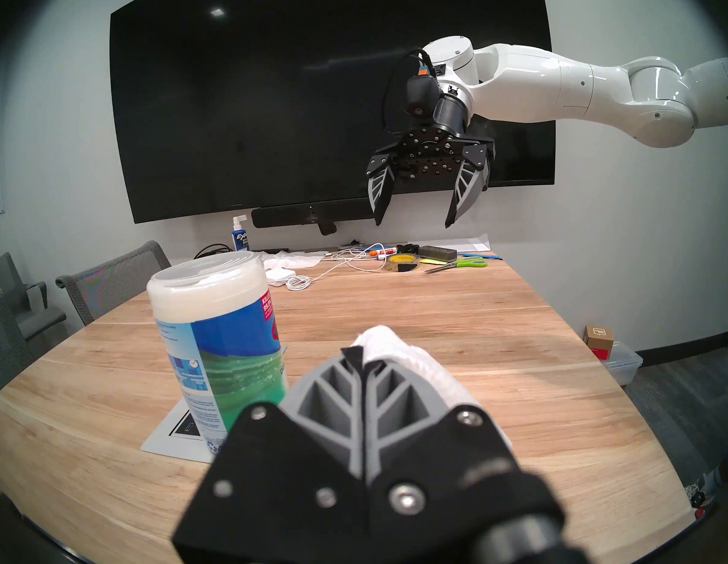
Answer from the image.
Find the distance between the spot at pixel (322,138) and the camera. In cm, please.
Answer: 97.4 centimetres
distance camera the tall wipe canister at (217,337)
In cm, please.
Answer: 23.7 centimetres
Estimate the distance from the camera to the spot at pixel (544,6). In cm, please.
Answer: 73.7 centimetres
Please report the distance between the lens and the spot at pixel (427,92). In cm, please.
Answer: 29.0 centimetres
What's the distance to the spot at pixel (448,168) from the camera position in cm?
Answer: 35.9 centimetres
